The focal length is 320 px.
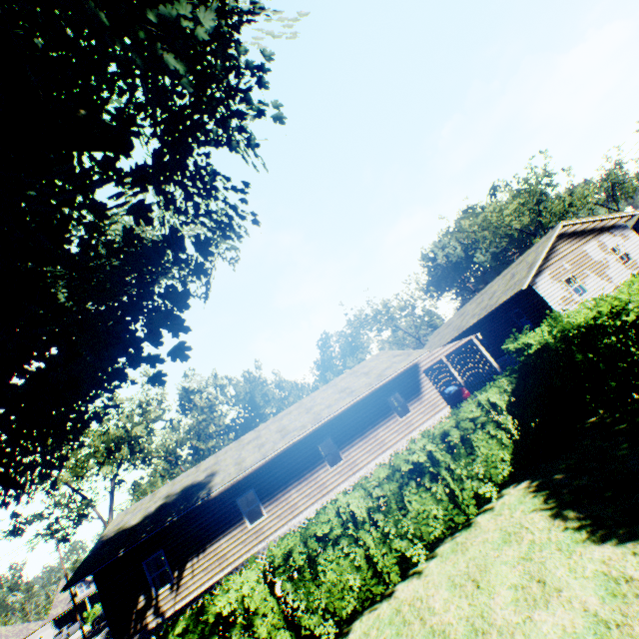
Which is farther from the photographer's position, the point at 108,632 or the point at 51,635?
the point at 51,635

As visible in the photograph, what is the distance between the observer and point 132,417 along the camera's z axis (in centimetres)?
3266

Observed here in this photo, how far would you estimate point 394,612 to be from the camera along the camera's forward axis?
6812 mm

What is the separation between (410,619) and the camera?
20.7 feet

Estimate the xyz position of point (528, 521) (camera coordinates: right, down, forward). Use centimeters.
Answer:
(448, 433, 685)

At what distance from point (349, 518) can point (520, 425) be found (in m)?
5.53

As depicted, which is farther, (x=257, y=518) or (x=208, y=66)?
(x=257, y=518)

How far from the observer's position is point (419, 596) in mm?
6789

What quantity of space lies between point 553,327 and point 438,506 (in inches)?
210

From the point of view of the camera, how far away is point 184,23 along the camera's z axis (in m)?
4.60

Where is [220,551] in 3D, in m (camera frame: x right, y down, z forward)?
(-4.97, 11.62, 16.00)

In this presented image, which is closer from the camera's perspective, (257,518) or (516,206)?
(257,518)

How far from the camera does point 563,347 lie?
7.49 m

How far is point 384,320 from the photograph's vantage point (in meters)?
65.9

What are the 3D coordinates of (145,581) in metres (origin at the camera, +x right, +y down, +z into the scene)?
(-8.35, 12.57, 15.32)

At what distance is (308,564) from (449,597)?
125 inches

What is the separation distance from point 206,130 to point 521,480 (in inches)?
456

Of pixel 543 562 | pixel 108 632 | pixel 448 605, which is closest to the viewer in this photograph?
pixel 543 562

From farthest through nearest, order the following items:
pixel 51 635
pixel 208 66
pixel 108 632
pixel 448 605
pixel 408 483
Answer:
pixel 51 635 → pixel 108 632 → pixel 408 483 → pixel 208 66 → pixel 448 605

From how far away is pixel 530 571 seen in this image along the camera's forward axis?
220 inches

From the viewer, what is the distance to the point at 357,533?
7.75 metres

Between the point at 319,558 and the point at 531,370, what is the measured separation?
800cm

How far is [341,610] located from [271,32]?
14.6 meters
